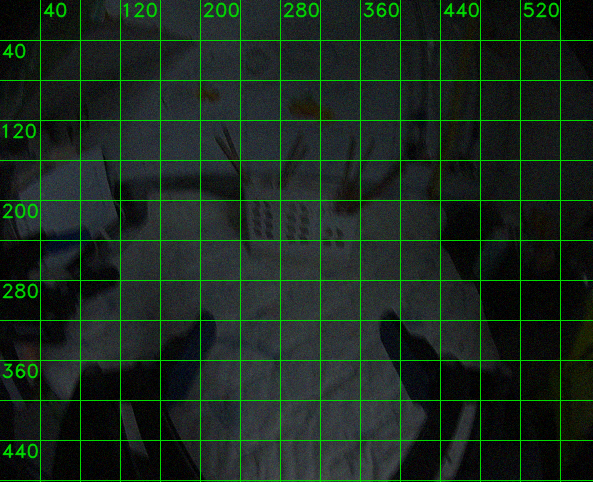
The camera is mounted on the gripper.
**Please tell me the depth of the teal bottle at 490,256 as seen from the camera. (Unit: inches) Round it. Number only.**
14

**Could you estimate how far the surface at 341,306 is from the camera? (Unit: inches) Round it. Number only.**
13

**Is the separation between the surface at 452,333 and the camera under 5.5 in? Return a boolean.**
False

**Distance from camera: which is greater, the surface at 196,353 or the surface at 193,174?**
surface at 193,174

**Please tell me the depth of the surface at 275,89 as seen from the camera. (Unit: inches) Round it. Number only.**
16

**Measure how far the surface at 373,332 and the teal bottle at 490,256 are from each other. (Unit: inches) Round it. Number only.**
13

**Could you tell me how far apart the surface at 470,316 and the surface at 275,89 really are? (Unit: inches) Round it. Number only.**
23

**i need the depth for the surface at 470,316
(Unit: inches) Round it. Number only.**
12

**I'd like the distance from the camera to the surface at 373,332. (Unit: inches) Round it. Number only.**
12

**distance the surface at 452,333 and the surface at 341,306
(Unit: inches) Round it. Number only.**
7

